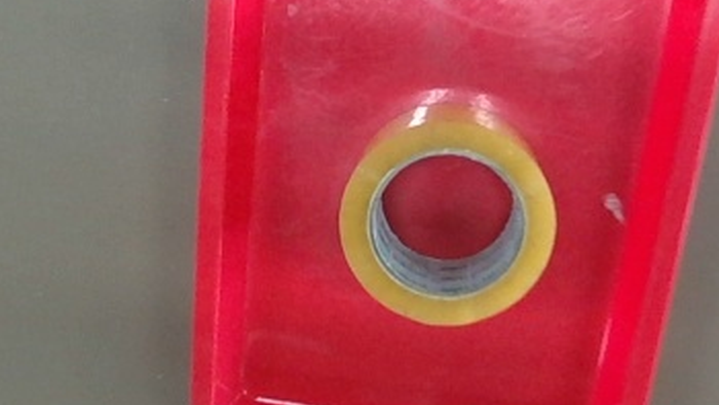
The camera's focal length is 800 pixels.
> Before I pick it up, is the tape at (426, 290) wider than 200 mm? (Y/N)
N
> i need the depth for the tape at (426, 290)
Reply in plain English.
The tape at (426, 290) sits 428 mm from the camera.
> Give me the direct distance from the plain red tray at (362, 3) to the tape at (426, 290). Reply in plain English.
In the real scene, the plain red tray at (362, 3) and the tape at (426, 290) are separated by 159 mm, point to point.
